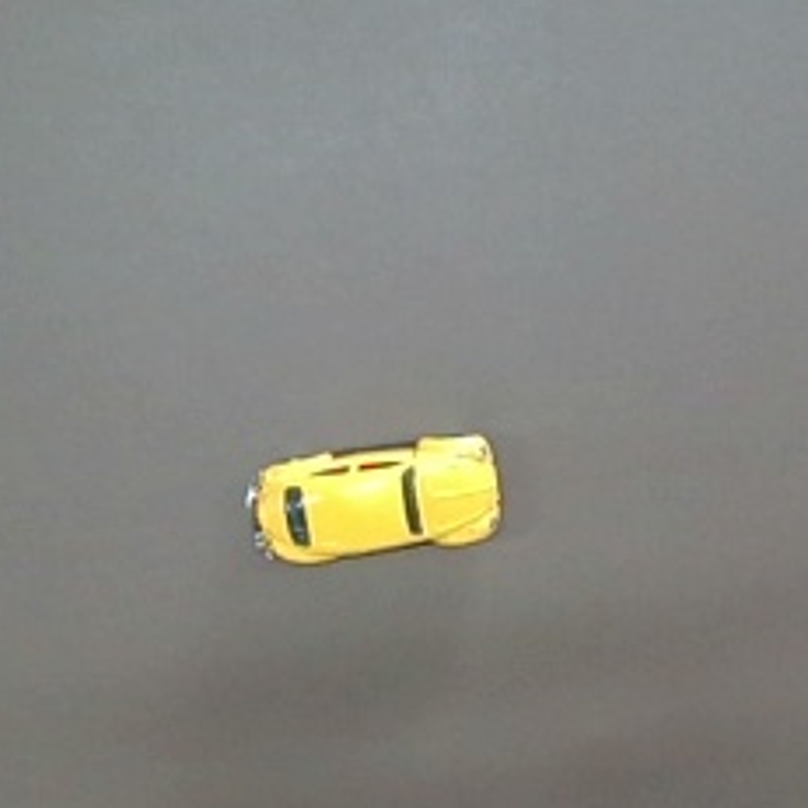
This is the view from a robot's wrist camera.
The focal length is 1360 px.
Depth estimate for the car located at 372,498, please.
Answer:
Around 22.9 in
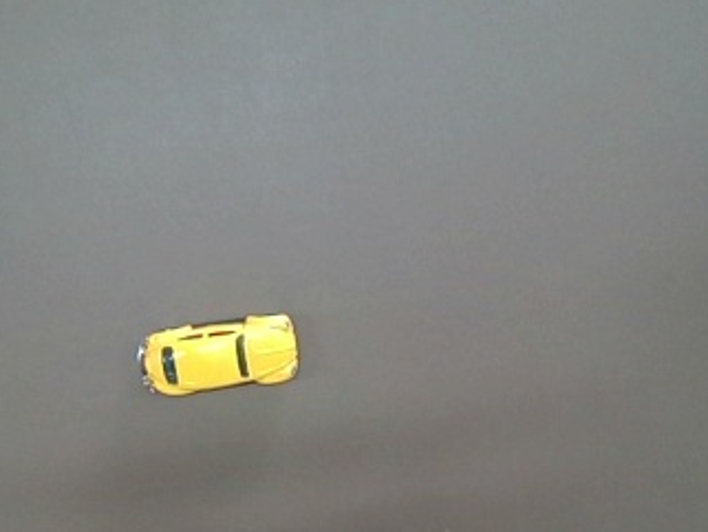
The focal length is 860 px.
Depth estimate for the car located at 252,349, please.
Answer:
Around 23.0 in
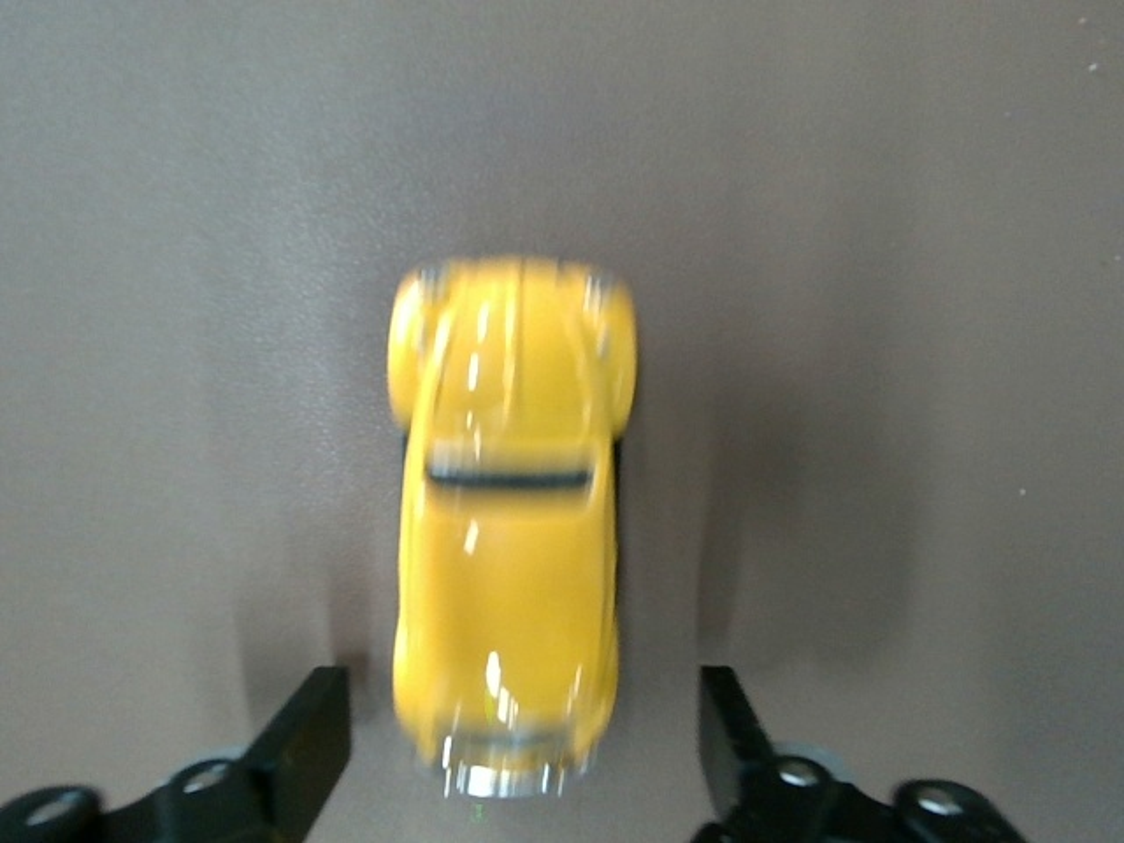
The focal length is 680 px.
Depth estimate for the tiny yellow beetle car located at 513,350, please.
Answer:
Around 4.7 in
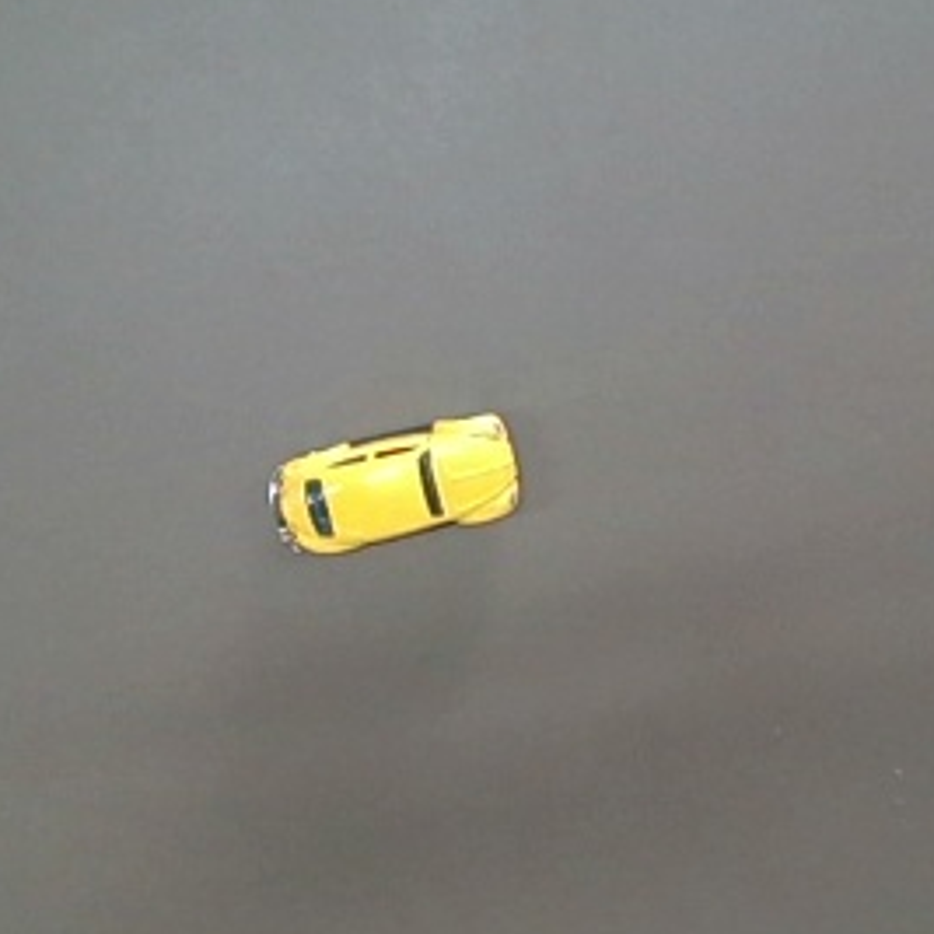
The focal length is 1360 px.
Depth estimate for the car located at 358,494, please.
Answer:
Around 23.2 in
